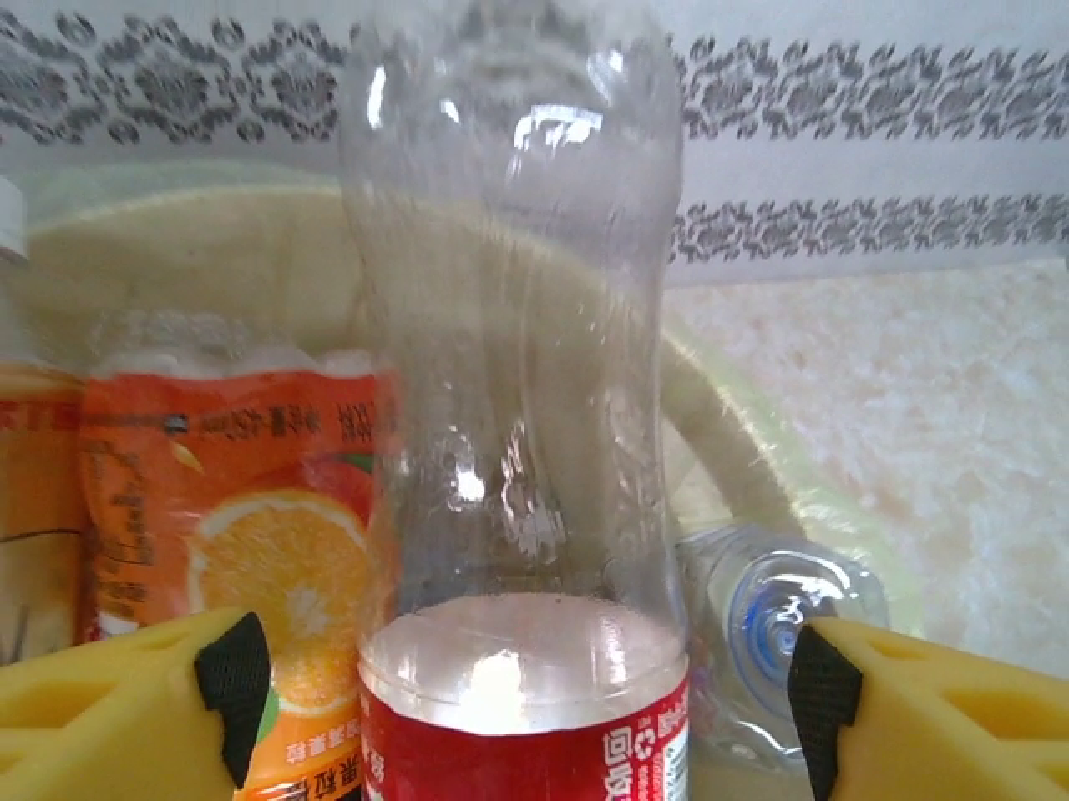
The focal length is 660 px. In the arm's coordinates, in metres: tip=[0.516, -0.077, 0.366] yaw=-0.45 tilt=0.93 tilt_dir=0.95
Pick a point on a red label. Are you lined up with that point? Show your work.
Red label: at (501, 756)
Where the gripper would land if lowered vertically: (509, 654)
Offset right in the picture ≈ -0.001 m
Offset up in the picture ≈ -0.014 m
Picture right, in the arm's axes = (cos(yaw), sin(yaw)) = (cos(-0.45), sin(-0.45)) = (0.900, -0.435)
Picture up, in the arm's axes = (-sin(yaw), cos(yaw)) = (0.435, 0.900)
Move = offset right * picture right + offset up * picture up = -0.001 * (0.900, -0.435) + (-0.014) * (0.435, 0.900) = (-0.007, -0.012) m
New position = tip + move = (0.516, -0.077) + (-0.007, -0.012) = (0.509, -0.089) m
Length of the move = sqrt((-0.007)^2 + (-0.012)^2) = 0.014 m
Lined up (within 0.02 m)? 0.014 < 0.02, so yes
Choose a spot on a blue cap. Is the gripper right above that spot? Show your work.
Blue cap: at (760, 626)
Where the gripper would land if lowered vertically: (509, 654)
Offset right in the picture ≈ 0.056 m
Offset up in the picture ≈ 0.009 m
Picture right, in the arm's axes = (cos(yaw), sin(yaw)) = (cos(-0.45), sin(-0.45)) = (0.900, -0.435)
Picture up, in the arm's axes = (-sin(yaw), cos(yaw)) = (0.435, 0.900)
Move = offset right * picture right + offset up * picture up = 0.056 * (0.900, -0.435) + 0.009 * (0.435, 0.900) = (0.054, -0.016) m
New position = tip + move = (0.516, -0.077) + (0.054, -0.016) = (0.570, -0.093) m
Length of the move = sqrt(0.054^2 + (-0.016)^2) = 0.056 m
Lined up (within 0.02 m)? 0.056 >= 0.02, so no
